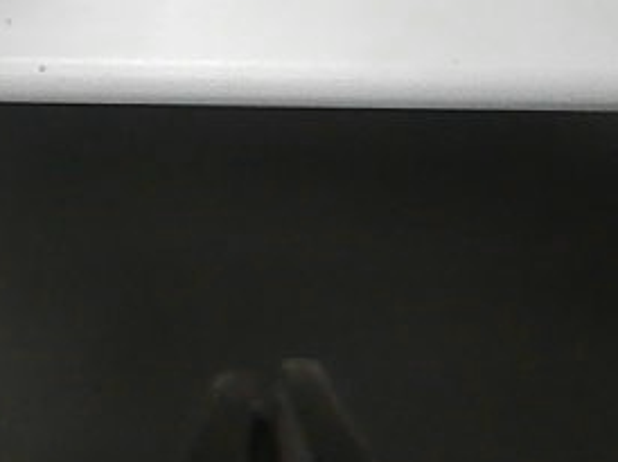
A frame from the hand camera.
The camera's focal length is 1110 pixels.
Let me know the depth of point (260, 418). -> 10.0 cm
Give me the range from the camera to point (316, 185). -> 117.1 cm
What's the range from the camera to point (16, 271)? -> 115.4 cm
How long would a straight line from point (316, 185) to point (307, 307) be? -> 13.2 cm
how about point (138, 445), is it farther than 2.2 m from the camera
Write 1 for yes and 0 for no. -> 0
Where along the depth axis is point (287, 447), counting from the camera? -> 9.4 cm
